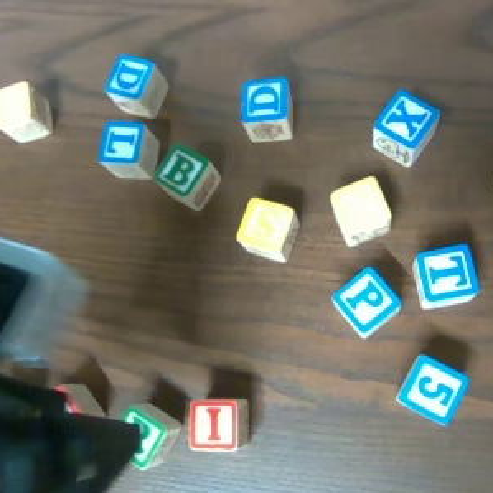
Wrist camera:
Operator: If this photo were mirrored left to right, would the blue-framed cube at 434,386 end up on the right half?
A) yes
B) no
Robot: B)
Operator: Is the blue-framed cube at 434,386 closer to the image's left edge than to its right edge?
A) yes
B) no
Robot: B)
